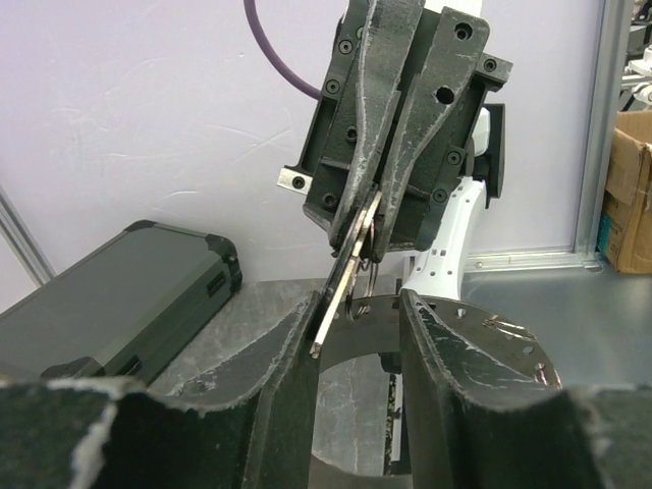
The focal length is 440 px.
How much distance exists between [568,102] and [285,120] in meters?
0.408

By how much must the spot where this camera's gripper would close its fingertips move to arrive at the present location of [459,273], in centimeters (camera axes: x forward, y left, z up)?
(31.3, -13.2, -1.2)

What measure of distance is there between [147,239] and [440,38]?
2.240 feet

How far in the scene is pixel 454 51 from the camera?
0.565 feet

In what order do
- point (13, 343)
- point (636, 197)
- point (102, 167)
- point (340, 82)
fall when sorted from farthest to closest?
point (102, 167) > point (13, 343) > point (636, 197) > point (340, 82)

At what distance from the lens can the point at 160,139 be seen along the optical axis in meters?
0.734

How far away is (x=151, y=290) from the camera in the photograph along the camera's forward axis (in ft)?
2.138

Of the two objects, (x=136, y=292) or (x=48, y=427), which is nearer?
(x=48, y=427)

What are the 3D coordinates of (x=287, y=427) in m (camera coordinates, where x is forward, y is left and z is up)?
(0.077, 0.006, -0.032)

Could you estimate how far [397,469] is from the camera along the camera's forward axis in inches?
17.53

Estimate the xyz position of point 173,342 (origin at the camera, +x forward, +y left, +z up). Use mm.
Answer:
(653, 217, -142)

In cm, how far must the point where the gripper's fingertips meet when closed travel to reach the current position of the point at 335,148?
7.4

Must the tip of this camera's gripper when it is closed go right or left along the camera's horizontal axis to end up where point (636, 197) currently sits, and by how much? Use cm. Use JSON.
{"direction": "right", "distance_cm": 39.9}

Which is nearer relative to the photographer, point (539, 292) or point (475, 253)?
point (539, 292)

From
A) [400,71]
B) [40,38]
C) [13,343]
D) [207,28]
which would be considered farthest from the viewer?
[40,38]

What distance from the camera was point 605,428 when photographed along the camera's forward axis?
0.030 metres

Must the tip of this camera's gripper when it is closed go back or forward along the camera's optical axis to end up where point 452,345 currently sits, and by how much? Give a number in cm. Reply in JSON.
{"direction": "back", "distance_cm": 5.4}

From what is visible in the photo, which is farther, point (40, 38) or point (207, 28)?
point (40, 38)

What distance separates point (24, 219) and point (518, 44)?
905 millimetres

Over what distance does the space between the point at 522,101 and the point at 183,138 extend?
1.699ft

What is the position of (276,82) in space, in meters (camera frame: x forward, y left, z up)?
(0.648, 0.070, 0.236)

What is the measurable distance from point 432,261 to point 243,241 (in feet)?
1.425

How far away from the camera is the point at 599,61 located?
54.0cm

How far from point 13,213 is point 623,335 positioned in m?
1.033

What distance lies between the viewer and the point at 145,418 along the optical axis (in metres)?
0.036

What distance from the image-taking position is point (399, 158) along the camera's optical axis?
0.141 meters

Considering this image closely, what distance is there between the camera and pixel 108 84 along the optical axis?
70.1 cm
